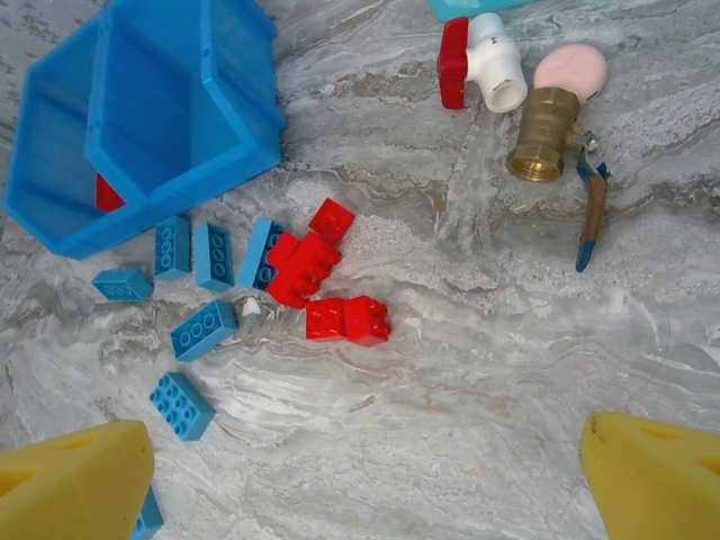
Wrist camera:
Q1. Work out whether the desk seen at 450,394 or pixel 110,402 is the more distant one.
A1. pixel 110,402

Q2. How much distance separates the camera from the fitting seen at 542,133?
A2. about 29.6 centimeters

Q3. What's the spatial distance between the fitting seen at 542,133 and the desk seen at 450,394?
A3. about 19.0 centimeters

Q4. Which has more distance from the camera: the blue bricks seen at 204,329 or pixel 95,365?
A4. pixel 95,365

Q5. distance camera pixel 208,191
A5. about 44.7 centimeters

